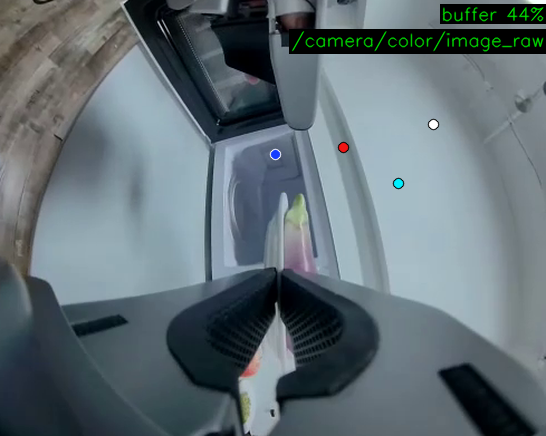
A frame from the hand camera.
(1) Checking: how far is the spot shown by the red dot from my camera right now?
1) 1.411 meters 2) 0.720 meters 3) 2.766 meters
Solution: 1
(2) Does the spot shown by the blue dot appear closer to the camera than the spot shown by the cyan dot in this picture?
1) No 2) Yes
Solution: 2
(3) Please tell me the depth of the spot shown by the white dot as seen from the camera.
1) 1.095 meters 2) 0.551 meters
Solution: 1
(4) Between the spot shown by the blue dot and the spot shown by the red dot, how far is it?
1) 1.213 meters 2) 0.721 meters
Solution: 1
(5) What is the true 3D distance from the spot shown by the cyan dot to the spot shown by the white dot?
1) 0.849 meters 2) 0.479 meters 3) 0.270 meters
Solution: 1
